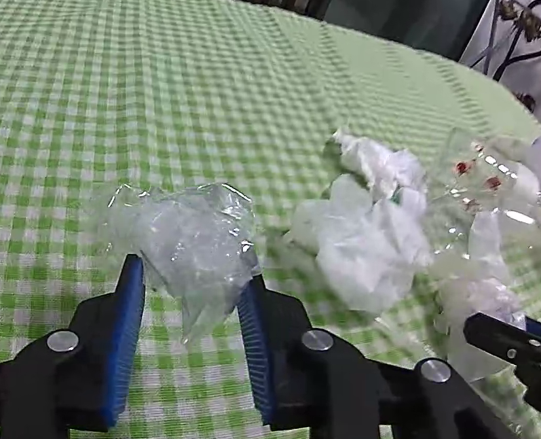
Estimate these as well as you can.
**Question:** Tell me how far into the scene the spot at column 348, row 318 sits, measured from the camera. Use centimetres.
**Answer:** 22.0

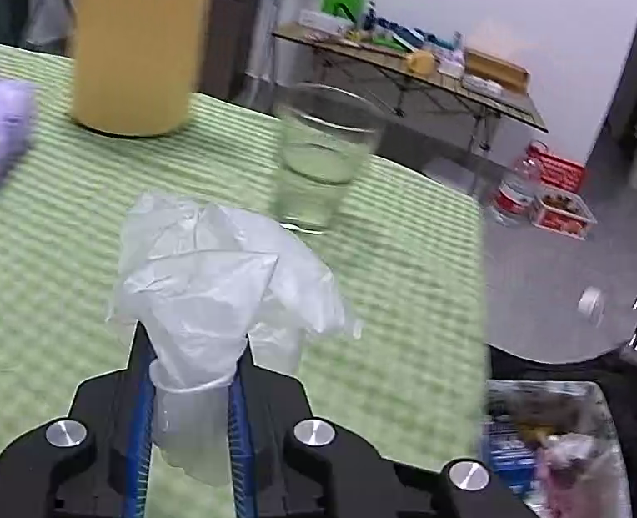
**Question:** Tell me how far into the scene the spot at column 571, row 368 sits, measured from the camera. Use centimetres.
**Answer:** 74.8

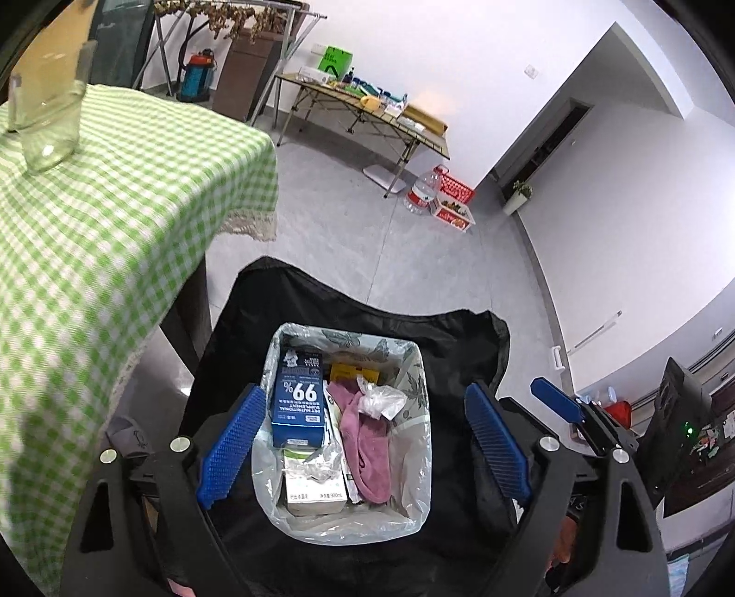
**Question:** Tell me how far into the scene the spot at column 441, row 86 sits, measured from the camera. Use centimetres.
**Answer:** 151.7

